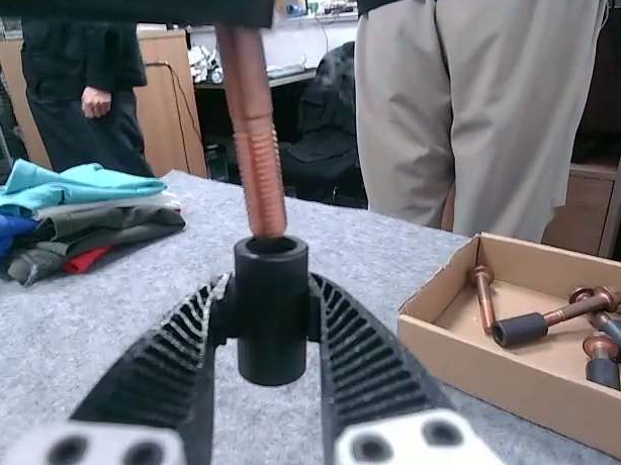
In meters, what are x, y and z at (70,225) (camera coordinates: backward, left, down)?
(-0.463, 0.244, -0.007)

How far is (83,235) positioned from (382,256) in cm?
31.3

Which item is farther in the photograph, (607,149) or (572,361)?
(607,149)

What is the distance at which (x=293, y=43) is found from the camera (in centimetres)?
258.8

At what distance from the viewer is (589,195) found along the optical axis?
3.332ft

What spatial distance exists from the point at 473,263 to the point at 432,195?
13.27 inches

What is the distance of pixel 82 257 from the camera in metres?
0.476

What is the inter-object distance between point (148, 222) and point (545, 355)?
421mm

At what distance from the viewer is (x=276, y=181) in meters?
0.122

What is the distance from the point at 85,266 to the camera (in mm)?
474

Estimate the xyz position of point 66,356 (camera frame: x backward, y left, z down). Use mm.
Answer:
(-358, 190, 96)

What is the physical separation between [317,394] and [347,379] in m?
0.215

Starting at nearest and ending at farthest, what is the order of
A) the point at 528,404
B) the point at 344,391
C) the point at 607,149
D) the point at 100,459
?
the point at 100,459
the point at 344,391
the point at 528,404
the point at 607,149

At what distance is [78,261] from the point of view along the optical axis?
0.470 metres

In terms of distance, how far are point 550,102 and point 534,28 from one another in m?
0.094

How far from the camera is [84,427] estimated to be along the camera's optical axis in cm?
7.5

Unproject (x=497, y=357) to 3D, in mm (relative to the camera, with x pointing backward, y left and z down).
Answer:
(-267, -107, 71)

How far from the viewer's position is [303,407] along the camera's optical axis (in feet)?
0.947

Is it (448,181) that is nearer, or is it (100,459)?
(100,459)

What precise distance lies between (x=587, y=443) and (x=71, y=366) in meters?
0.341

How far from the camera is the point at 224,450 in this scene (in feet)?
0.876

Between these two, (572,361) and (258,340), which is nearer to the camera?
(258,340)

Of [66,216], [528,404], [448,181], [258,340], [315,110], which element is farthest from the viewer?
[315,110]
